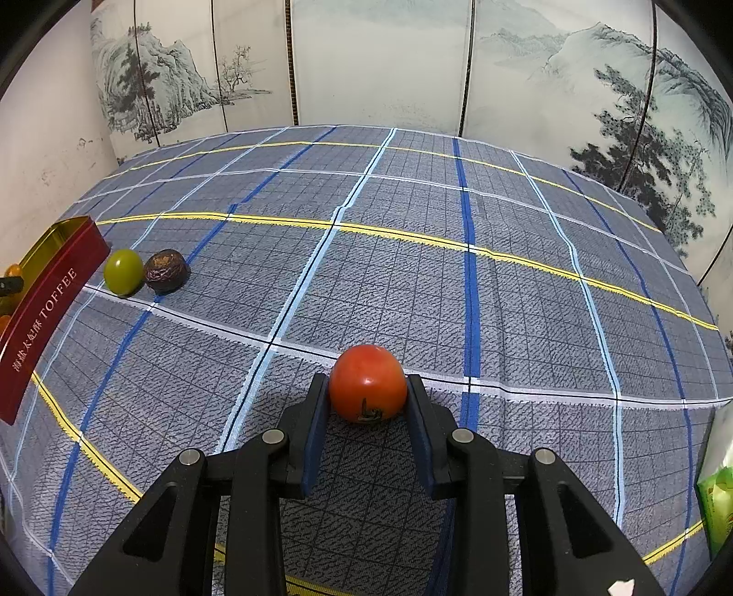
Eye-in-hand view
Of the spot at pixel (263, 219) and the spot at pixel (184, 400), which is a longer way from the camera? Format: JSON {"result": "spot at pixel (263, 219)"}
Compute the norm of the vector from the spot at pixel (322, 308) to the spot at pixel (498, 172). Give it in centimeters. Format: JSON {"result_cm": 30.7}
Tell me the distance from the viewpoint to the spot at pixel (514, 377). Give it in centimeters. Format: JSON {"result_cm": 12.9}
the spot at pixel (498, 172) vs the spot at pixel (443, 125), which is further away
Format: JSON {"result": "spot at pixel (443, 125)"}
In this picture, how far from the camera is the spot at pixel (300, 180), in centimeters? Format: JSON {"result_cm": 26.9}
